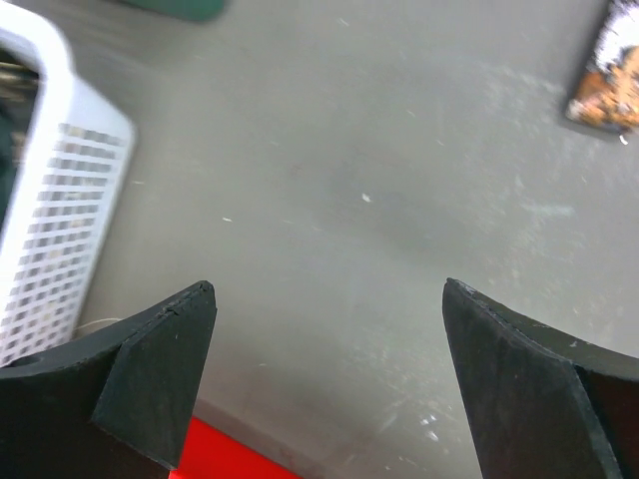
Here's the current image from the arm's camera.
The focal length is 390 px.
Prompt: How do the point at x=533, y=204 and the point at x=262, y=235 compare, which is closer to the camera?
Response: point at x=533, y=204

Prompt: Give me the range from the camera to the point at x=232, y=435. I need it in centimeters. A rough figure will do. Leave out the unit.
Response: 30

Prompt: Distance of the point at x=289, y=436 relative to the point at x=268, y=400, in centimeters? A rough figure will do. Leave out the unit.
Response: 3

